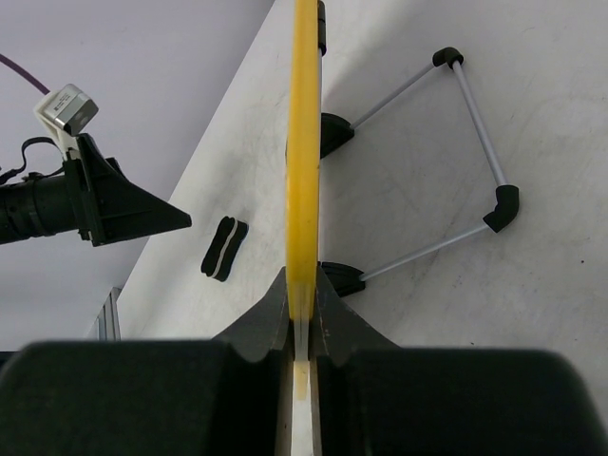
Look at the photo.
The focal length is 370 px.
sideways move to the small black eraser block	Left 8 centimeters
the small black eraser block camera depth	41 centimeters
